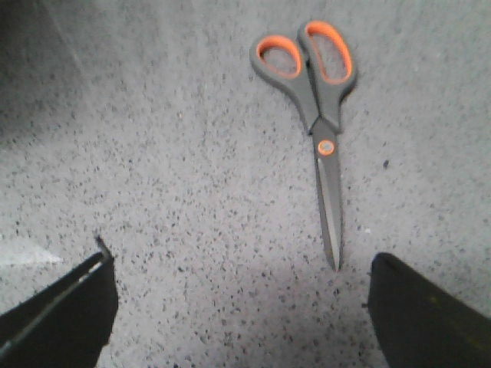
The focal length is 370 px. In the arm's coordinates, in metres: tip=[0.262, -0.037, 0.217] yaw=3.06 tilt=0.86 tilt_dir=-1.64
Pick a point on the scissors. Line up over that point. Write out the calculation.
Scissors: at (316, 93)
Where the gripper would land: (254, 323)
Error right in the image ~ 0.052 m
Error up in the image ~ 0.154 m
Image right, in the arm's axes = (cos(yaw), sin(yaw)) = (cos(3.06), sin(3.06)) = (-0.997, 0.082)
Image up, in the arm's axes = (-sin(yaw), cos(yaw)) = (-0.082, -0.997)
Move = error right * image right + error up * image up = 0.052 * (-0.997, 0.082) + 0.154 * (-0.082, -0.997) = (-0.064, -0.149) m
New position = tip + move = (0.262, -0.037) + (-0.064, -0.149) = (0.198, -0.186) m
Distance to move = sqrt((-0.064)**2 + (-0.149)**2) = 0.162 m
Lined up before the move (within 0.02 m)? 0.162 >= 0.02, so no
